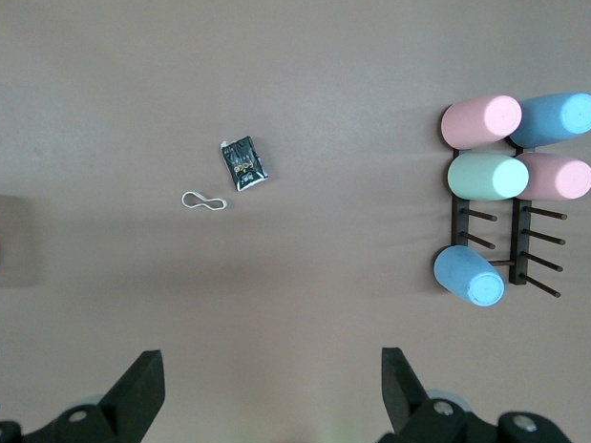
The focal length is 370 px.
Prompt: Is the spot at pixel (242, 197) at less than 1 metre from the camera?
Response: Yes

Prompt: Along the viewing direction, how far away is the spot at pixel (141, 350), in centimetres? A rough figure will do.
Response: It's roughly 66 centimetres from the lens.

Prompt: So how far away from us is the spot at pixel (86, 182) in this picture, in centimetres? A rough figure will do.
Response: Looks like 61 centimetres.

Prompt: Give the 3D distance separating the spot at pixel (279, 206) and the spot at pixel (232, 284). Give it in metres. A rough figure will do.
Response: approx 0.16 metres

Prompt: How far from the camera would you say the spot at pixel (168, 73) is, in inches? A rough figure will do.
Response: Looks like 23 inches.

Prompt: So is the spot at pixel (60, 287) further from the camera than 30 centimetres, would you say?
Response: Yes

